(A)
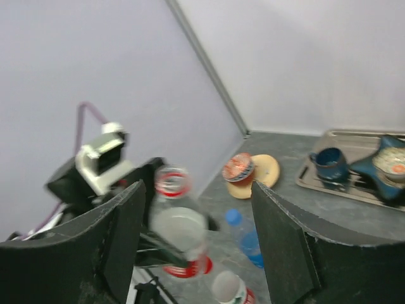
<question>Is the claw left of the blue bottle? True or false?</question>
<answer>True</answer>
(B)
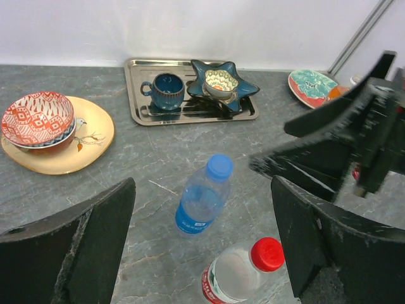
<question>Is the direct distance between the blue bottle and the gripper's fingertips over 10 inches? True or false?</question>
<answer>False</answer>
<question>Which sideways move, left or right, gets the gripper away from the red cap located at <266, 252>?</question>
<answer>Left</answer>
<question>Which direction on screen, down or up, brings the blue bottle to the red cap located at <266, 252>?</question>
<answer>Down</answer>
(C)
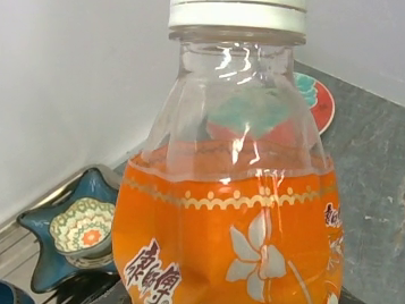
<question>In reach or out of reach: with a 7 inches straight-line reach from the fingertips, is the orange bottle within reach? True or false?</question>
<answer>True</answer>
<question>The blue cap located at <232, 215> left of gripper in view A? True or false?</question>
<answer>False</answer>
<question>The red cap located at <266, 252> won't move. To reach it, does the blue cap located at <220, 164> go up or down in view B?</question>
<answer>Down</answer>
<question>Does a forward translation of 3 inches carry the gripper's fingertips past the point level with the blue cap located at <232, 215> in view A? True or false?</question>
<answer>False</answer>
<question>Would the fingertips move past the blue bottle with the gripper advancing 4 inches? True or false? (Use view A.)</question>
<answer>False</answer>
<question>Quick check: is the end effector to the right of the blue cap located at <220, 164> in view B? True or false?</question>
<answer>False</answer>
